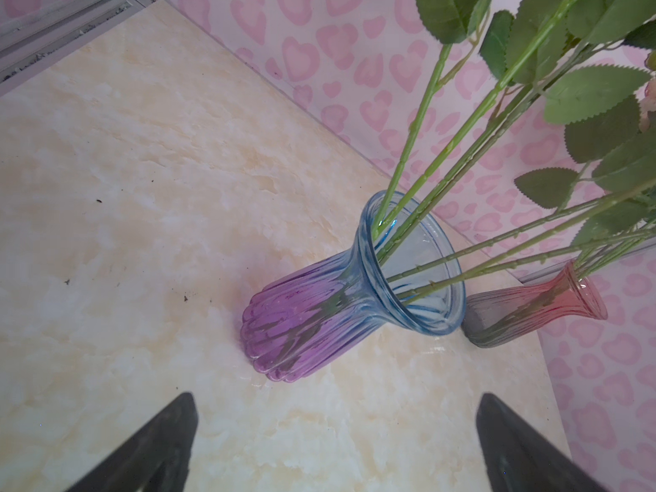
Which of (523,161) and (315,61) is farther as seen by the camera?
(523,161)

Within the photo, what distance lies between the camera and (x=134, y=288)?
0.28 metres

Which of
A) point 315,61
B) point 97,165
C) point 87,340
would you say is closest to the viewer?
point 87,340

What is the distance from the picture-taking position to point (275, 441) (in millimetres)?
299

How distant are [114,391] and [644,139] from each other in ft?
1.41

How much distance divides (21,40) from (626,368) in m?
1.24

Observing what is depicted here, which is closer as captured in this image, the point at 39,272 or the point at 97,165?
the point at 39,272

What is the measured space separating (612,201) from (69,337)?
1.390 feet

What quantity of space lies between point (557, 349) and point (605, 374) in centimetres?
11.0

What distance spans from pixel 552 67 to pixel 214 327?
0.35 metres

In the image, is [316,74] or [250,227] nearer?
[250,227]

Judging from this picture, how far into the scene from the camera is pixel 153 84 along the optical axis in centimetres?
39.6

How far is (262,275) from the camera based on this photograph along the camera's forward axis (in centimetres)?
37.0

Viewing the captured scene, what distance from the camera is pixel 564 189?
211 mm

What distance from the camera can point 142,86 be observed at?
1.263ft

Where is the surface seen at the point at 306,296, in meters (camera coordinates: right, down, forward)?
(-0.018, 0.040, 0.243)

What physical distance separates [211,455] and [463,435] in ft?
1.30

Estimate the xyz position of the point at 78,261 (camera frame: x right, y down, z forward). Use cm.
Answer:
(-23.0, 1.4, 26.8)

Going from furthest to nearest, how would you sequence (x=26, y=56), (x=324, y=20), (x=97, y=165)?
(x=324, y=20)
(x=26, y=56)
(x=97, y=165)

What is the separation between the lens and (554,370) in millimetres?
774

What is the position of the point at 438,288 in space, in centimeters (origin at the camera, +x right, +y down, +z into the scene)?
(8.4, 3.0, 21.3)

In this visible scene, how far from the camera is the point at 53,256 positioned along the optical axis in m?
0.26

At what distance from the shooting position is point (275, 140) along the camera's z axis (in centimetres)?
49.2
